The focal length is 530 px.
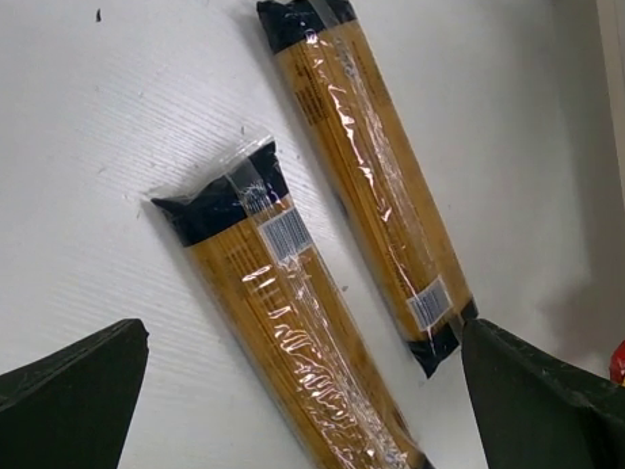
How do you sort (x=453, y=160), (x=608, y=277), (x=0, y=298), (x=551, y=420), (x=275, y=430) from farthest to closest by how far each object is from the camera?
(x=608, y=277) → (x=453, y=160) → (x=275, y=430) → (x=0, y=298) → (x=551, y=420)

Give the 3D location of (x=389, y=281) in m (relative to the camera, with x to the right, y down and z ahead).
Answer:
(0.055, 0.033, 0.374)

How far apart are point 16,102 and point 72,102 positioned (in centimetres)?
2.6

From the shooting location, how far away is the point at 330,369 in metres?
0.328

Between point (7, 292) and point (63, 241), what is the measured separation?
0.120ft

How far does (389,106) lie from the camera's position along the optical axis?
370mm

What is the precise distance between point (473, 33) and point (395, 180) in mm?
190

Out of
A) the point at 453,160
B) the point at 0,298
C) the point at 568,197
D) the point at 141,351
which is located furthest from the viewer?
the point at 568,197

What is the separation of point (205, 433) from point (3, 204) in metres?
0.171

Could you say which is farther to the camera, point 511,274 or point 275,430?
point 511,274

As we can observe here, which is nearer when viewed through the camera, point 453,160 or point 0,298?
point 0,298

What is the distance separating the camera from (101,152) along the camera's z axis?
0.969 ft

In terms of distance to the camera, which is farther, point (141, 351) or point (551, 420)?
point (141, 351)

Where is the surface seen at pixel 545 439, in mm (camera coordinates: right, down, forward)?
(41, 36, 89)

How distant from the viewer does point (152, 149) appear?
311 mm

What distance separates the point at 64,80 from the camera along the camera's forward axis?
0.944 ft

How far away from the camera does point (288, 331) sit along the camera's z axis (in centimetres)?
31.7

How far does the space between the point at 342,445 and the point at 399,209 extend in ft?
0.532

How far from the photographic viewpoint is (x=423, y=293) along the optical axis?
0.376 metres

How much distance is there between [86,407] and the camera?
114 mm

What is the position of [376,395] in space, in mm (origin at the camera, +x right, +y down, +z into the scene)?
(43, 108, 350)

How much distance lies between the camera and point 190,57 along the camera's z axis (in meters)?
0.326

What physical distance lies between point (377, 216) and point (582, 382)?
0.891ft
